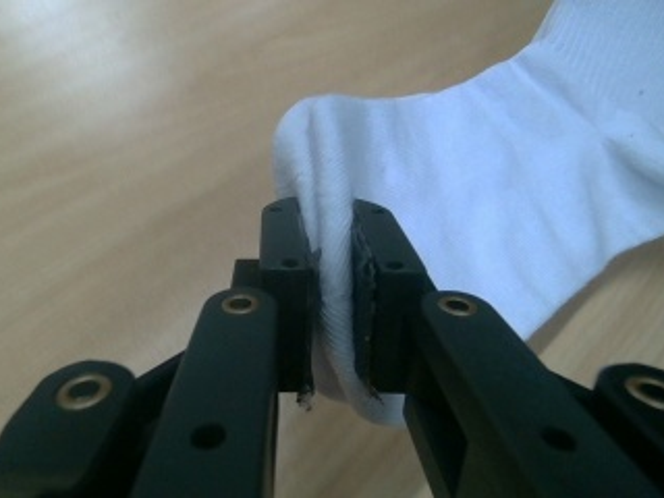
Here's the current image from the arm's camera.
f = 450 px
what's the real distance the spot at pixel (550, 173) to the spot at pixel (420, 368)
(Unit: centimeters) Answer in a sentence.

It's about 12.6cm.

Distance of the spot at pixel (550, 173) from the lens in centimeters? Answer in a sentence.

It's about 17.6cm away.

Which is the more distant of the spot at pixel (81, 160) and the spot at pixel (299, 181)? Answer in a sentence.

The more distant is the spot at pixel (81, 160).

